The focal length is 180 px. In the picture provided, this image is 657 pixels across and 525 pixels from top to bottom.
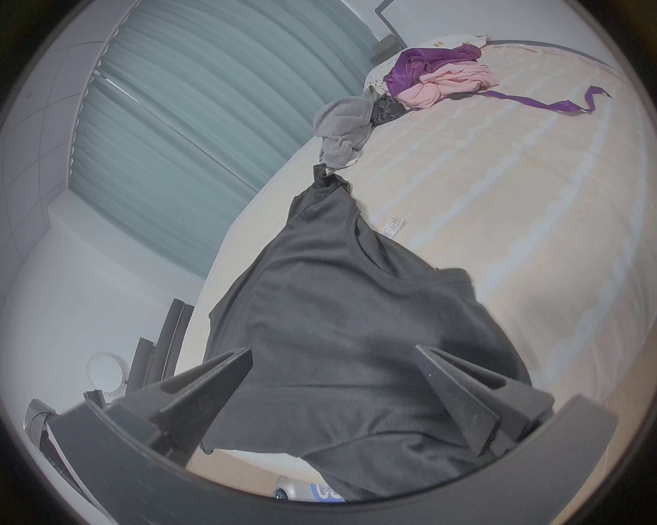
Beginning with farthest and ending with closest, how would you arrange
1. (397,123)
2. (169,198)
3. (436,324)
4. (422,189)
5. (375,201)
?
(169,198)
(397,123)
(375,201)
(422,189)
(436,324)

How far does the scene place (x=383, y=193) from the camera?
24.4 centimetres

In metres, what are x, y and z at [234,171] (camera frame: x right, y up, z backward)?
(-0.870, 0.854, -1.426)

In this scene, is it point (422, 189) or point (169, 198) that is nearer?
point (422, 189)

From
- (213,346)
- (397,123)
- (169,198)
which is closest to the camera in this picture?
(397,123)

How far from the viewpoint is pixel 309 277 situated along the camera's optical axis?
0.258 meters

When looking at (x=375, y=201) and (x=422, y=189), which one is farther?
(x=375, y=201)

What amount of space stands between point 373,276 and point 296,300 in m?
0.127

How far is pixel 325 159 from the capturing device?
0.401m

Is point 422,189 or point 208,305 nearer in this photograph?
point 422,189

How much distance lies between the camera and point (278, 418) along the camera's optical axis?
15.8 cm

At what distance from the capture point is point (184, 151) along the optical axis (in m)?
1.174

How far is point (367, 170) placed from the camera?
0.308 metres

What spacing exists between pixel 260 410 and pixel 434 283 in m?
0.255

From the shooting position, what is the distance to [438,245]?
0.152 m

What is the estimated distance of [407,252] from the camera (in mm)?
165

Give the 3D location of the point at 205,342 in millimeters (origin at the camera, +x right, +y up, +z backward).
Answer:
(-387, -254, -463)

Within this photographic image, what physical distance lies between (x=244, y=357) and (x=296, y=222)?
12.95 inches

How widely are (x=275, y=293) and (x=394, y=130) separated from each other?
426mm

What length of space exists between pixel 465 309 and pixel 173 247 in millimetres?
2786

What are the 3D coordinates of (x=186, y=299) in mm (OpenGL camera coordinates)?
(-1895, -498, -1961)

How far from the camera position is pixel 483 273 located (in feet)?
0.367

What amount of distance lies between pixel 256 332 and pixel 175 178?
2000mm
